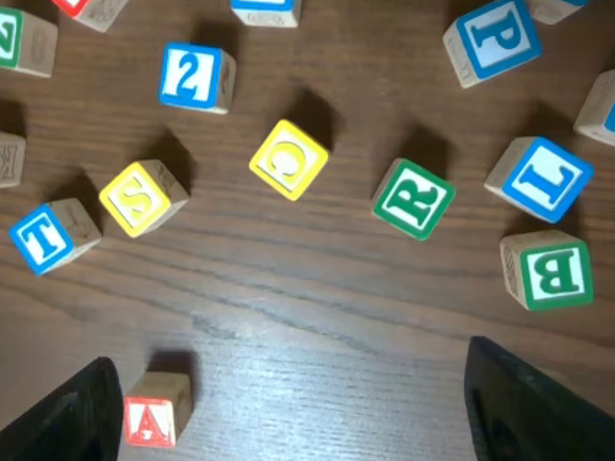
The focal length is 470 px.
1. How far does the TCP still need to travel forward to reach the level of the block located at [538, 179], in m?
0.130 m
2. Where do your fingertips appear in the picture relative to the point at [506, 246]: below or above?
below
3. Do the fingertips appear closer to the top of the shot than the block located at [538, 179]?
no
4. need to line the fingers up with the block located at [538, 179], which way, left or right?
right
